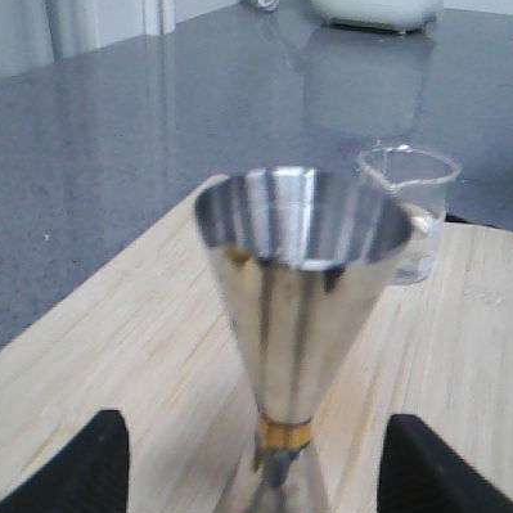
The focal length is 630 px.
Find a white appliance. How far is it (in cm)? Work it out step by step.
Location: (417, 12)
Edge pixels: (318, 12), (437, 12)
Apparent size = 437 - 318 = 119 px
Actual size ≈ 18.4 cm
Distance from the camera = focal length · actual size / apparent size = 630 · 18.4 / 119 = 97.4 cm
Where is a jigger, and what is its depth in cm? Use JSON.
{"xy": [302, 242], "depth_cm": 15.2}
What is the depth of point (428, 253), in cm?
32.9
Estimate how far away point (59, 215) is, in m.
0.412
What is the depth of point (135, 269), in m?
0.327
